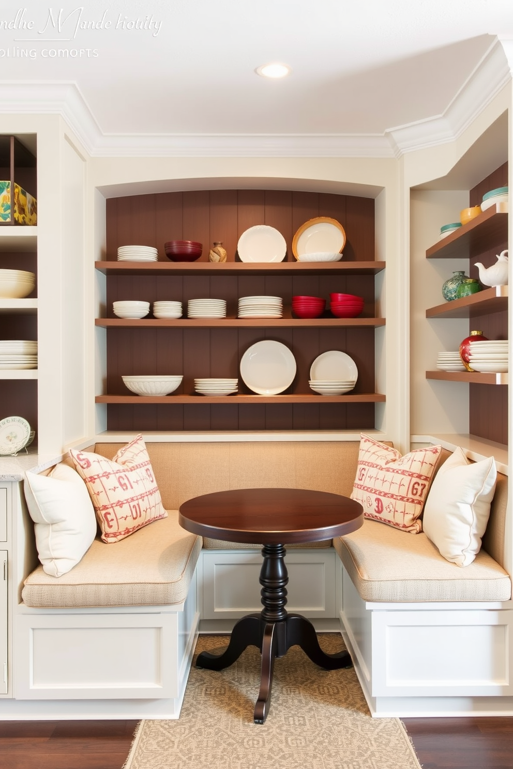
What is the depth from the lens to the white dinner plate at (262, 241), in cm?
353.9
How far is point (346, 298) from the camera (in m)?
3.383
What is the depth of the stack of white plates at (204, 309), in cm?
334.8
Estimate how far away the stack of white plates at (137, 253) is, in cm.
331.4
